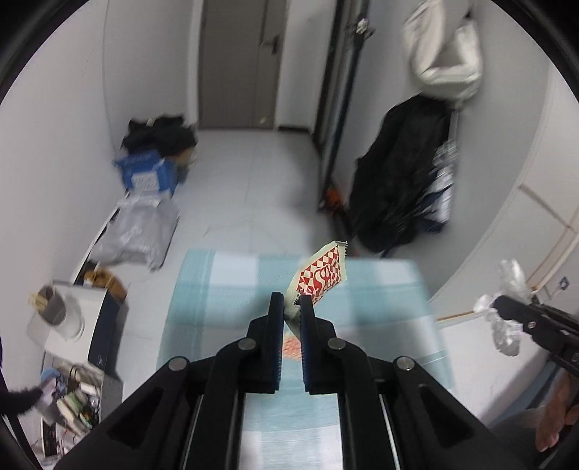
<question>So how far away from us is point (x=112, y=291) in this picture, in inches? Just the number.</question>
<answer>23.3</answer>
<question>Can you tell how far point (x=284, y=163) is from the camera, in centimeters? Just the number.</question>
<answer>153.0</answer>
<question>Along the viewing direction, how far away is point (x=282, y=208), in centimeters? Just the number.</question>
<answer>114.2</answer>
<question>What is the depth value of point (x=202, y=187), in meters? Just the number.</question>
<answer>1.208</answer>
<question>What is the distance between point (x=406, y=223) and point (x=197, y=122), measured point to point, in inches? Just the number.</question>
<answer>86.9</answer>
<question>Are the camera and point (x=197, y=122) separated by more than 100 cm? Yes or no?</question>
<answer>yes</answer>
